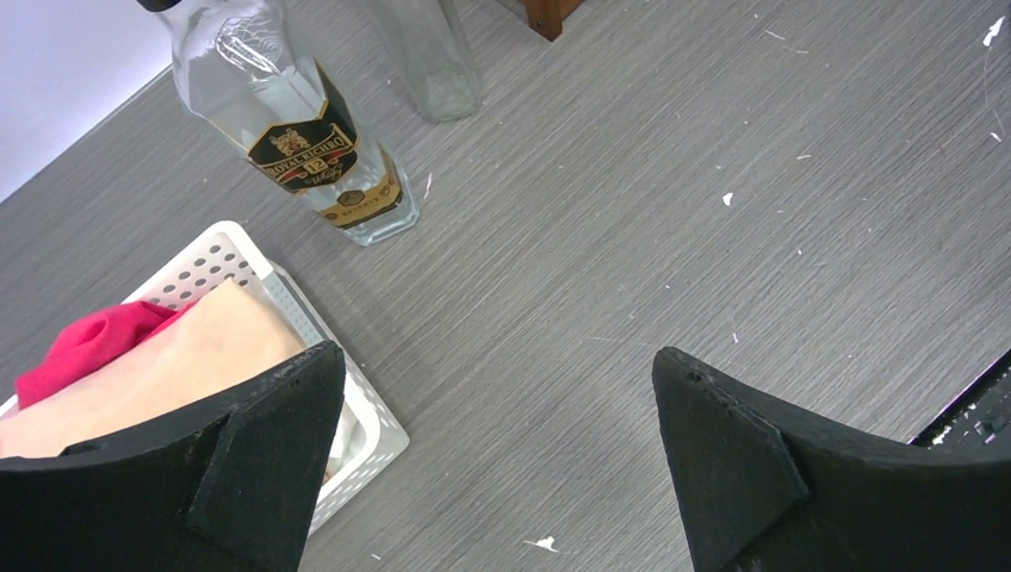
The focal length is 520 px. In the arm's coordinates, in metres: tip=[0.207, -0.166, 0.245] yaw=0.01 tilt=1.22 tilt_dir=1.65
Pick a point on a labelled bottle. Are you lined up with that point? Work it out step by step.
Labelled bottle: at (254, 86)
Going straight down, the gripper lands at: (568, 423)
Offset right in the picture ≈ -0.134 m
Offset up in the picture ≈ 0.150 m
Picture right, in the arm's axes = (cos(yaw), sin(yaw)) = (cos(0.01), sin(0.01)) = (1.000, 0.010)
Picture up, in the arm's axes = (-sin(yaw), cos(yaw)) = (-0.010, 1.000)
Move = offset right × picture right + offset up × picture up = -0.134 × (1.000, 0.010) + 0.150 × (-0.010, 1.000) = (-0.136, 0.149) m
New position = tip + move = (0.207, -0.166) + (-0.136, 0.149) = (0.071, -0.017) m
Length of the move = √((-0.136)² + 0.149²) = 0.202 m
Lined up (within 0.02 m)? 0.202 ≥ 0.02, so no
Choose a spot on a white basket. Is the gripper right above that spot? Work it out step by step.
White basket: at (222, 256)
Going straight down, the gripper lands at: (568, 423)
Offset right in the picture ≈ -0.251 m
Offset up in the picture ≈ 0.122 m
Picture right, in the arm's axes = (cos(yaw), sin(yaw)) = (cos(0.01), sin(0.01)) = (1.000, 0.010)
Picture up, in the arm's axes = (-sin(yaw), cos(yaw)) = (-0.010, 1.000)
Move = offset right × picture right + offset up × picture up = -0.251 × (1.000, 0.010) + 0.122 × (-0.010, 1.000) = (-0.252, 0.119) m
New position = tip + move = (0.207, -0.166) + (-0.252, 0.119) = (-0.045, -0.047) m
Length of the move = √((-0.252)² + 0.119²) = 0.279 m
Lined up (within 0.02 m)? 0.279 ≥ 0.02, so no
